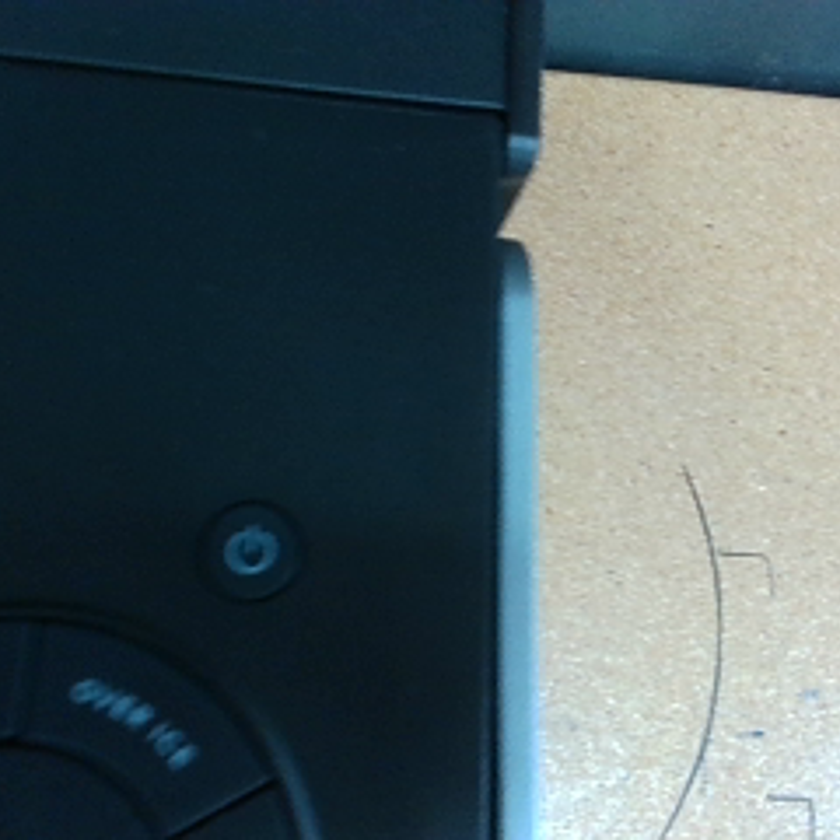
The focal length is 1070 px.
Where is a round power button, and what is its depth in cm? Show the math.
Position in the image: (253, 558)
Edge pixels: (204, 551), (299, 551)
Apparent size = 299 − 204 = 95 px
Actual size ≈ 1.1 cm
Distance from the camera = focal length × actual size / apparent size = 1070 × 1.1 / 95 = 12.4 cm
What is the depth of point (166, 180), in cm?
14.3
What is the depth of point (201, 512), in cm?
13.0
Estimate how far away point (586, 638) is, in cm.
44.3
